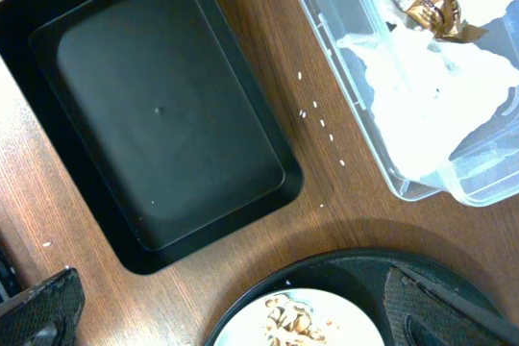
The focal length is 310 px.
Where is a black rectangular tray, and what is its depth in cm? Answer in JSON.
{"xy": [130, 68], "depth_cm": 30.8}
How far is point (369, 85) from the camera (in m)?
0.309
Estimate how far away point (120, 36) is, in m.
0.305
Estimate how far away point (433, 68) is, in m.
0.291
